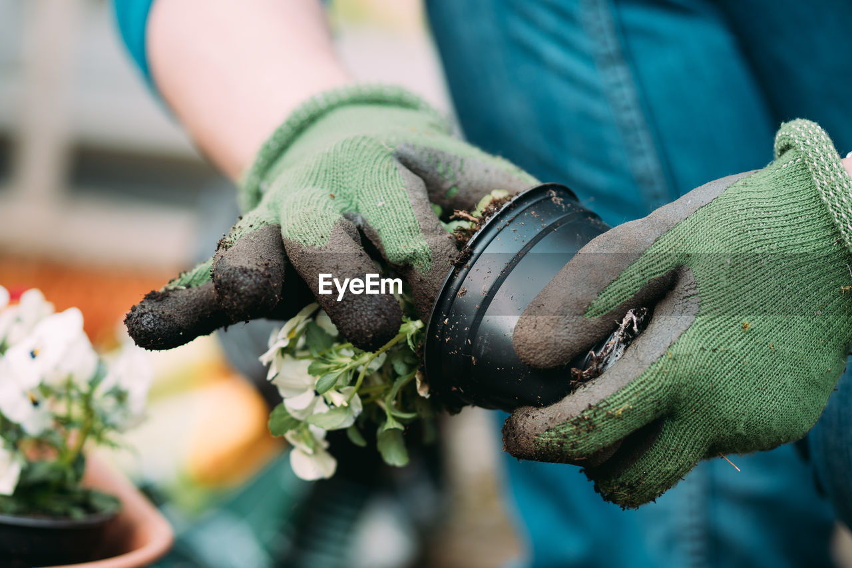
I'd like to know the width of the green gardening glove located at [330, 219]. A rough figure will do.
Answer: 93 mm
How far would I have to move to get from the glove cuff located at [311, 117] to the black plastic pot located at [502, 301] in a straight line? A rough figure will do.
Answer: 155 mm
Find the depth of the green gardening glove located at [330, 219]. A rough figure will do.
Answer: 315 mm
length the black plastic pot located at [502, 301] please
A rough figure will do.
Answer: 93 mm
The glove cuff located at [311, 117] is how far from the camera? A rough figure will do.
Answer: 406 mm
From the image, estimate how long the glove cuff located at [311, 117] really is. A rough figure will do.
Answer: 93 mm
